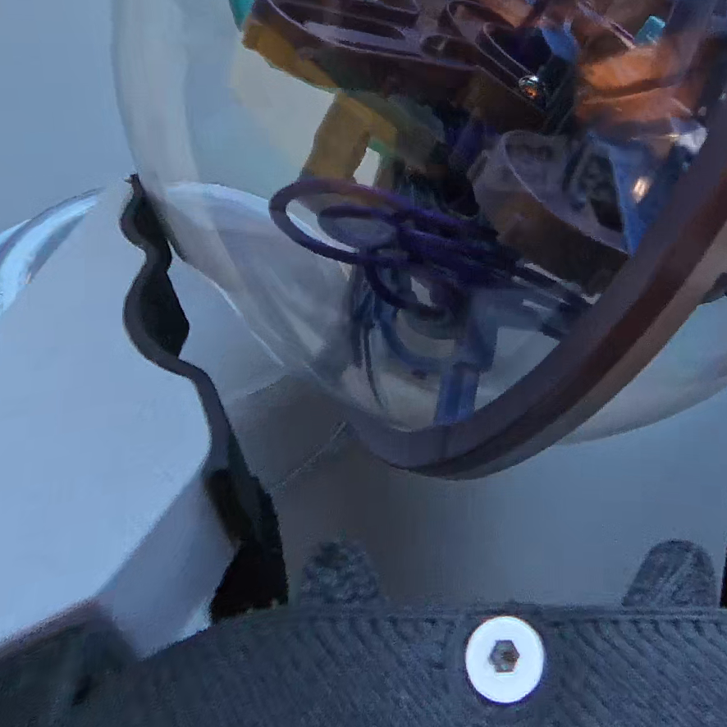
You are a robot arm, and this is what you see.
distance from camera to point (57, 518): 8 cm
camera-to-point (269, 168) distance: 10 cm
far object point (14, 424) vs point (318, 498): Point (318, 498)
